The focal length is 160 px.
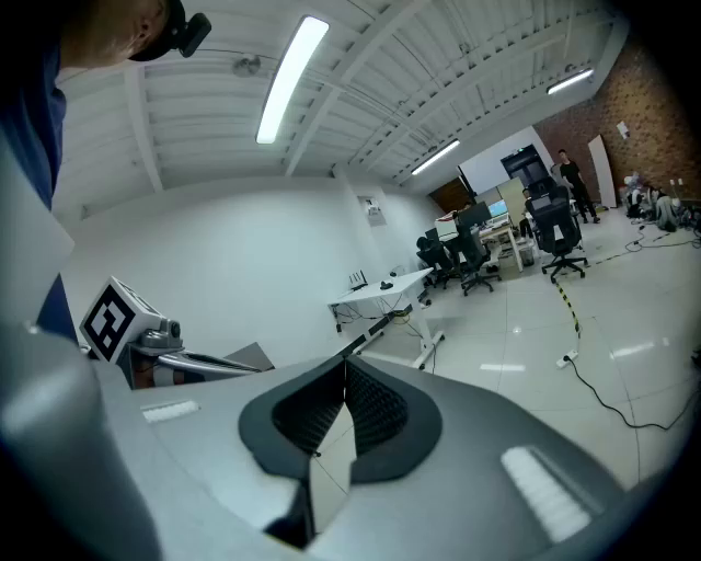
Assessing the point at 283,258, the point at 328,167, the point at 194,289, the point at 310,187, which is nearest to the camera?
the point at 194,289

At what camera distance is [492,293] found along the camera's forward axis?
1.785 m

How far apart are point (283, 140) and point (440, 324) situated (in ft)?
9.833

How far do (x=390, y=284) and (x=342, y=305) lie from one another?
0.908 m

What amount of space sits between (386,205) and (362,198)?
0.613 m

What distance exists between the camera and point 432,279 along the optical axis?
3.385 m

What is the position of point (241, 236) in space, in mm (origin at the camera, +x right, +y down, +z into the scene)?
(-1187, -421, 1645)

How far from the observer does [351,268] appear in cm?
239.3

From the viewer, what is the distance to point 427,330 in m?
1.388

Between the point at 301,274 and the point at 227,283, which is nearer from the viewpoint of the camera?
the point at 227,283

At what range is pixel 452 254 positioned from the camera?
2.252m

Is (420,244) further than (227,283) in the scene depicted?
Yes

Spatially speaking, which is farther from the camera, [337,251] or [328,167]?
[328,167]

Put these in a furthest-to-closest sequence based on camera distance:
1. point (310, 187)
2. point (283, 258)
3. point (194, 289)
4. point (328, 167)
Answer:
point (328, 167) > point (310, 187) > point (283, 258) > point (194, 289)

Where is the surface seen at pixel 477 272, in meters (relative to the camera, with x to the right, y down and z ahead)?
(1.997, -0.024, 2.187)

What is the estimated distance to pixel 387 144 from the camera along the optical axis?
2.347 metres

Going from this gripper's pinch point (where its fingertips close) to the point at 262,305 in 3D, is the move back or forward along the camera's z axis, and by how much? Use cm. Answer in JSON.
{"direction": "forward", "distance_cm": 151.5}

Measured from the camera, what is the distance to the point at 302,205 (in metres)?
2.187

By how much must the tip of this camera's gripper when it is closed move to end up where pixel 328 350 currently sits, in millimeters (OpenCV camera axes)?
(-233, 867, 1781)

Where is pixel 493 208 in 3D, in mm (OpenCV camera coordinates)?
(2536, -1136, 2229)

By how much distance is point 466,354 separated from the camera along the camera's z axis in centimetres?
112.3

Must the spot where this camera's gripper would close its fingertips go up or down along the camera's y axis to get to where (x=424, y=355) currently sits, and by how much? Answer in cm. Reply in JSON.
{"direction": "down", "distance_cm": 67.2}

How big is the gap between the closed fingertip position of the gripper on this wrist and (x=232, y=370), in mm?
109

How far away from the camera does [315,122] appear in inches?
56.04

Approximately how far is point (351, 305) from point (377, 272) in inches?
26.15

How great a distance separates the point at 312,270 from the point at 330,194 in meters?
1.331

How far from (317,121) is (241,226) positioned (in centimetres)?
144.8
